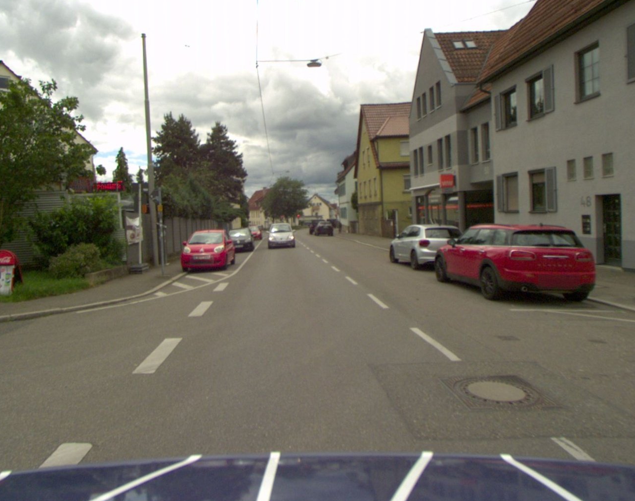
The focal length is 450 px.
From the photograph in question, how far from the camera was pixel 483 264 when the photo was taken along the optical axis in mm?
9070

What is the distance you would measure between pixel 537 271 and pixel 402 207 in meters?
30.2

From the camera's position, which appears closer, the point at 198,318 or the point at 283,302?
the point at 198,318

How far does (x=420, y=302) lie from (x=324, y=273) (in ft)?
17.1

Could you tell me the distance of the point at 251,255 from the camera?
23.8 meters

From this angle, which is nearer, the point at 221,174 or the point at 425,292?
the point at 425,292

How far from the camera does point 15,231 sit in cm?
1187

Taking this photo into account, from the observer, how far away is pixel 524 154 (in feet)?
53.6

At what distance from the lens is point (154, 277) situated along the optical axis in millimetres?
14673

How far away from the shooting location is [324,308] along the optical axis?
27.8 ft

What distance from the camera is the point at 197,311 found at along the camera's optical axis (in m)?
8.74

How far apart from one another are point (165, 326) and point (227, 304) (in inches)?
80.3

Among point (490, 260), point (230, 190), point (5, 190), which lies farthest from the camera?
point (230, 190)

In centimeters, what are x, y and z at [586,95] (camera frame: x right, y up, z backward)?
(750, 441, -1329)

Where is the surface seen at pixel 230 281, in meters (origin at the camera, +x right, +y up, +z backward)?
(-2.67, -0.92, -13.22)

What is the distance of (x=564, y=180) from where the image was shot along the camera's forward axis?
1431 centimetres

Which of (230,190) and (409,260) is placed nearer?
(409,260)

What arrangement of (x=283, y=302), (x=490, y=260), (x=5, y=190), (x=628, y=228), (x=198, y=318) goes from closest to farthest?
(x=198, y=318) < (x=490, y=260) < (x=283, y=302) < (x=5, y=190) < (x=628, y=228)

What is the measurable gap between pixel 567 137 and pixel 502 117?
3984 millimetres

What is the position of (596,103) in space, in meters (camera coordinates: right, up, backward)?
(7.41, 3.97, -12.71)

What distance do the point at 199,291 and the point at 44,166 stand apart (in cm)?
534

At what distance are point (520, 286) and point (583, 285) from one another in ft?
3.44

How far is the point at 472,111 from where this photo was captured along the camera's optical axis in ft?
70.4
